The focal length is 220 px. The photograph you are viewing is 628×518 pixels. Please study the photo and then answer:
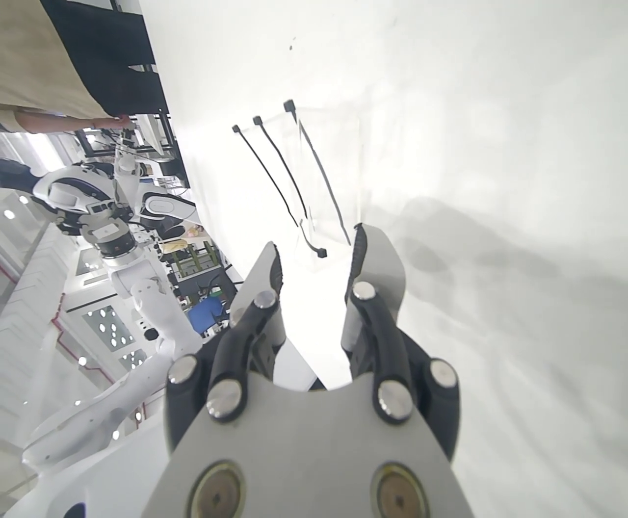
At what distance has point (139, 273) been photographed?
547mm

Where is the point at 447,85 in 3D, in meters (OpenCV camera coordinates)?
(0.045, -0.060, 0.083)

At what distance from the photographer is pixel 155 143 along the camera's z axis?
4.376 ft

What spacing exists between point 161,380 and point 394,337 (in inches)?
32.71

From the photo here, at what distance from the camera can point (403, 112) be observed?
0.099 metres

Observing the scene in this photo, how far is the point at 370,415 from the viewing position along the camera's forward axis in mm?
55

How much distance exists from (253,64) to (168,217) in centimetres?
185.0

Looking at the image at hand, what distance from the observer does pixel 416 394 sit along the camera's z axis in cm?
6.4

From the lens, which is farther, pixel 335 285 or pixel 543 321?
pixel 335 285

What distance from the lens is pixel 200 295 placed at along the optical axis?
9.089 feet

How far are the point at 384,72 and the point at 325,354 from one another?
0.878ft

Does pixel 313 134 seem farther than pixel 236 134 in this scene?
No

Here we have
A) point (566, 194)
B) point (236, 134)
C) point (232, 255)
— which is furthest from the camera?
point (232, 255)

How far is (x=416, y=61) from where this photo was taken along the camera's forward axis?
8.8cm

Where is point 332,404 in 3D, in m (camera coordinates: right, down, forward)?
(0.001, 0.042, 0.057)

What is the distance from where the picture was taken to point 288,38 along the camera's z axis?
0.140 metres

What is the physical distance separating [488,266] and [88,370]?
6.725 m
